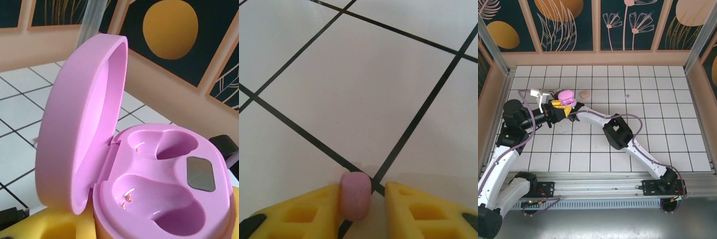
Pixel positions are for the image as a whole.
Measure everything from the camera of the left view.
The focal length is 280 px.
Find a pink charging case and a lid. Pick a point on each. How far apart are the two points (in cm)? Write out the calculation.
Pink charging case: pixel (168, 196), depth ~ 7.7 cm
Lid: pixel (79, 119), depth ~ 6.2 cm
Difference across the image ~ 3.0 cm
Depth difference = 7.7 - 6.2 = 1.5 cm
Distance = sqrt(difference across the image**2 + depth difference**2) = sqrt(3.0**2 + 1.5**2) = 3.4 cm
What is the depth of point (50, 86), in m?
0.739
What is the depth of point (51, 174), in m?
0.063
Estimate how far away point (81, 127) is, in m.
0.062
